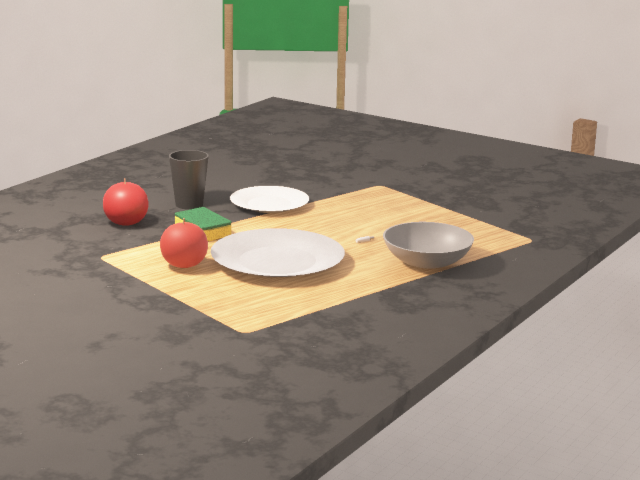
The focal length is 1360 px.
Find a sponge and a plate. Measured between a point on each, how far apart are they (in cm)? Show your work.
Sponge: at (206, 222), depth: about 236.8 cm
Plate: at (277, 252), depth: about 230.7 cm
Difference in the image plane: about 13.5 cm
Depth difference = 236.8 - 230.7 = 6.1 cm
Straight-line distance = sqrt(difference in the image plane^2 + depth difference^2) = sqrt(13.5^2 + 6.1^2) = 14.8 cm
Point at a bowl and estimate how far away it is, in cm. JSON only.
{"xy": [428, 241], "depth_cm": 234.0}
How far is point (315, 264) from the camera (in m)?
2.255
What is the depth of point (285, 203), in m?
2.549
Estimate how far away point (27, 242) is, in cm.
233.8
